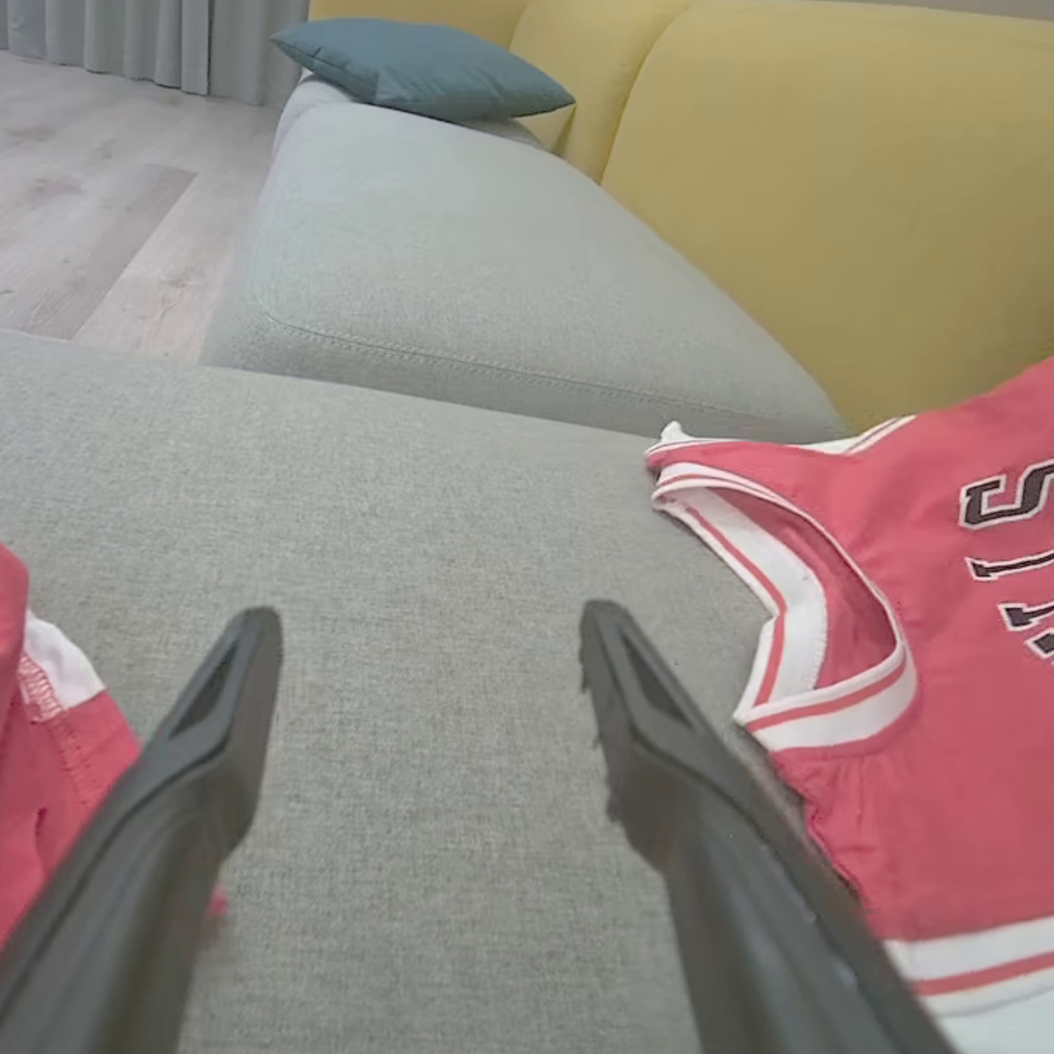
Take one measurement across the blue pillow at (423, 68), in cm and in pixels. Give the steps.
Real span ≈ 65.1 cm
Edge pixels: (276, 36), (575, 102)
Span in the image = √((575 - 276)² + (102 - 36)²) = 306 px
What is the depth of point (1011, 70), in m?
0.62
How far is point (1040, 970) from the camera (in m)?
0.19
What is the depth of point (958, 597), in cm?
29.6
